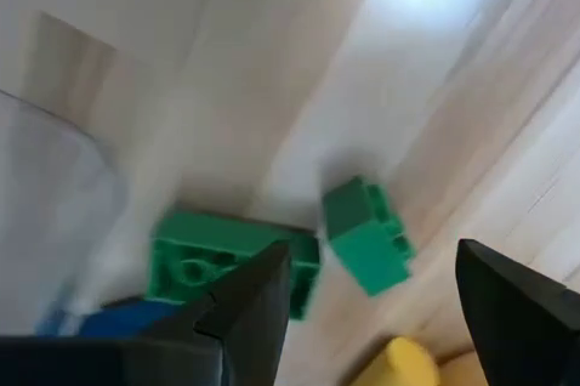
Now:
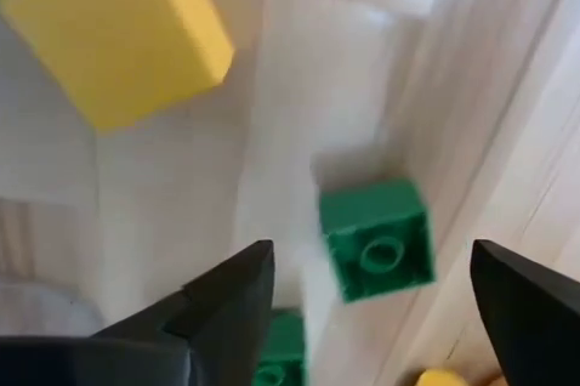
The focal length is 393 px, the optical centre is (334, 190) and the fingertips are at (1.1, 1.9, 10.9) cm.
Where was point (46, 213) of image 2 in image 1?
[125, 66]
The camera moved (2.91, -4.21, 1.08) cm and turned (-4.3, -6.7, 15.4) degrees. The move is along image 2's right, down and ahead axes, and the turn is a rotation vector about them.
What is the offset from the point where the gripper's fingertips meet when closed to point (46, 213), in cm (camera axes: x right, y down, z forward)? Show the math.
Same point in image 1: (125, 66)
Lens distortion: small
Without the rotation = (125, 66) rotated by (4.3, 6.7, -15.4) degrees = (149, 94)
Disparity in y = 94 - 213 = -119 px
Pixels from centre = 94 - 190 = -96 px
Depth = (focal length * move down - pixels from centre * move ahead) / disparity = (393 * (-4.21) - (-96) * 1.08) / (-119) = (-1654.53 - (-103.68)) / (-119) = -1550.85 / (-119) = 13.0 cm
Right of the camera ≈ -9.7 cm
Down from the camera ≈ 0.7 cm
From the fingertips = (right, down, depth) - fingertips = (-9.7, 0.7, 13.0) - (1.1, 1.9, 10.9) = (-10.8, -1.2, 2.1) cm
Between the fingers? no
